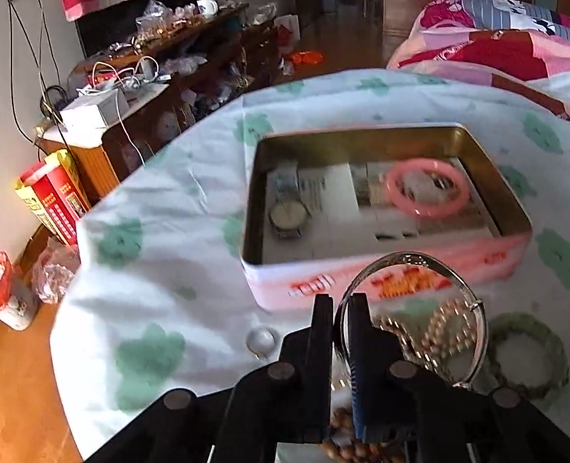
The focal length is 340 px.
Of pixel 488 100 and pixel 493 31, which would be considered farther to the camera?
pixel 493 31

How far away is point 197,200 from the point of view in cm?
30.6

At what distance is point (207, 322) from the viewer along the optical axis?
0.217 metres

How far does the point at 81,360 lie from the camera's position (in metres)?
0.203

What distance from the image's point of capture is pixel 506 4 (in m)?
1.131

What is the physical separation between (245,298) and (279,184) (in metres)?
0.099

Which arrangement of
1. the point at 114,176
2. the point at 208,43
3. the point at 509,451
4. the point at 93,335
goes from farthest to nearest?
the point at 208,43, the point at 114,176, the point at 93,335, the point at 509,451

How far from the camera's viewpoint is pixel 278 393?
0.069m

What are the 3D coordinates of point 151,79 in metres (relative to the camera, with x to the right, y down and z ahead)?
(-0.520, -0.552, 1.101)

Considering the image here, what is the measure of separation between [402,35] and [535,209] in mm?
3032

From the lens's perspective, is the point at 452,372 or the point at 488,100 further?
the point at 488,100

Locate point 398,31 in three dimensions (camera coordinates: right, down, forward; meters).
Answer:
(0.981, -1.835, 2.558)

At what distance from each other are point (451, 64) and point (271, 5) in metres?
1.456

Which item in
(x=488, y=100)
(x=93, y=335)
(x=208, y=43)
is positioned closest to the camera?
(x=93, y=335)

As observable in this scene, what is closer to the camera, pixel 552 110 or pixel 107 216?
pixel 107 216

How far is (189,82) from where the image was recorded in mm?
1281

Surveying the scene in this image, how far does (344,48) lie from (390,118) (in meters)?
2.495

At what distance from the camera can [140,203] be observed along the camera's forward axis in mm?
307

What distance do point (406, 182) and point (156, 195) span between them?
9.48 inches

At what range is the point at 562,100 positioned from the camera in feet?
1.547

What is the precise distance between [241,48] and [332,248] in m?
1.635

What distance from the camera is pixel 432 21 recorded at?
1.085 m

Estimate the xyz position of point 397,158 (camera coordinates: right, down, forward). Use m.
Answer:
(0.110, -0.072, 0.312)
